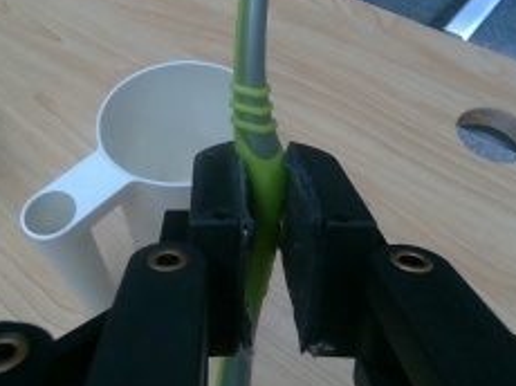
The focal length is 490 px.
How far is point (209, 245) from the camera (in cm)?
7.7
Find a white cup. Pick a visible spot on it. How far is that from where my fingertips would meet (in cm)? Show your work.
Where the fingertips would meet: pixel (250, 191), depth ≈ 11.2 cm
White cup: pixel (164, 108), depth ≈ 24.6 cm
Forward = object depth − fingertip depth = 24.6 − 11.2 = 13.4 cm
Right of the fingertips ≈ -3.3 cm
Down from the fingertips ≈ -3.4 cm
Total distance = √(forward² + right² + down²) = √(13.4² + (-3.3)² + (-3.4)²) = 14.2 cm
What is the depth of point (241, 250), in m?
0.077
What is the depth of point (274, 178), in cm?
9.7
